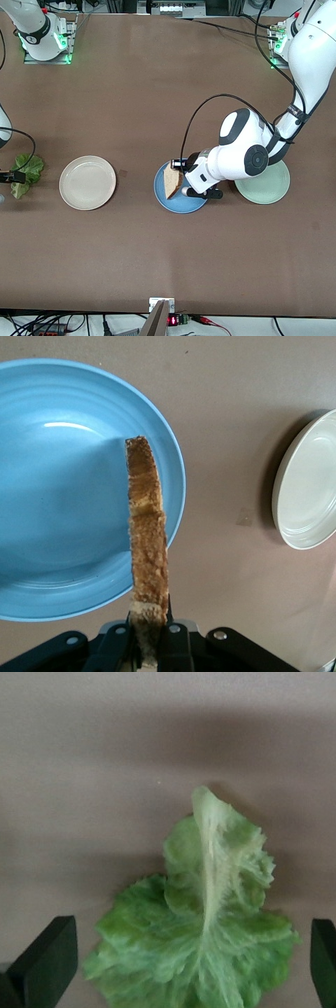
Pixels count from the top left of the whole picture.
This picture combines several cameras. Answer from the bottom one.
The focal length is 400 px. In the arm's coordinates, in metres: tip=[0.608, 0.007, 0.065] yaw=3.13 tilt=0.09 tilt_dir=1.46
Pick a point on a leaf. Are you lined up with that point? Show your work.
Leaf: at (202, 938)
Going straight down, the gripper lands at: (203, 879)
Error right in the image ≈ -0.003 m
Error up in the image ≈ -0.041 m
Image right, in the arm's axes = (cos(yaw), sin(yaw)) = (cos(3.13), sin(3.13)) = (-1.000, 0.012)
Image up, in the arm's axes = (-sin(yaw), cos(yaw)) = (-0.012, -1.000)
Move = error right · image right + error up · image up = -0.003 · (-1.000, 0.012) + (-0.041) · (-0.012, -1.000) = (0.003, 0.041) m
Target = tip + move = (0.608, 0.007) + (0.003, 0.041) = (0.611, 0.048) m
Distance to move = √(0.003² + 0.041²) = 0.041 m
Lined up (within 0.02 m)? 0.041 ≥ 0.02, so no
